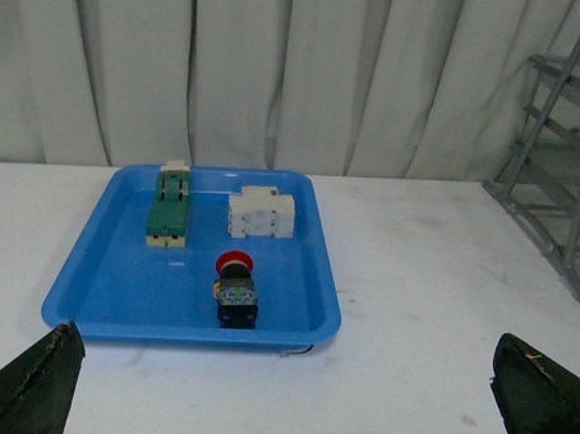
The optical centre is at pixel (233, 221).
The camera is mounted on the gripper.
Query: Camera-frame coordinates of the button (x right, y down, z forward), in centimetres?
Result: (0.2, 6.0, 47.2)
